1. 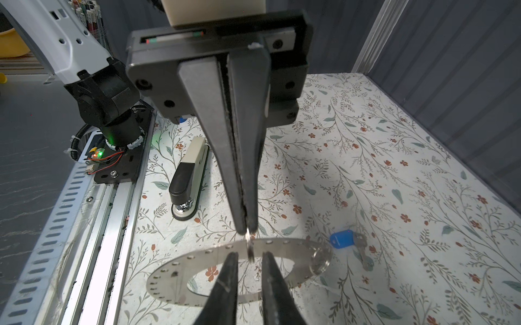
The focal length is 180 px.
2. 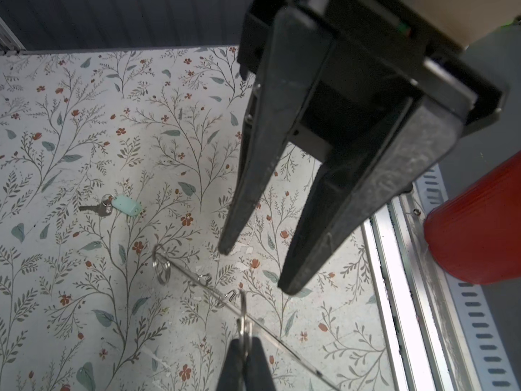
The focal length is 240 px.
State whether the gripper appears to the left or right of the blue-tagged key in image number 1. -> left
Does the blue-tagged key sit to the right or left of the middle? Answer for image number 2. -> left
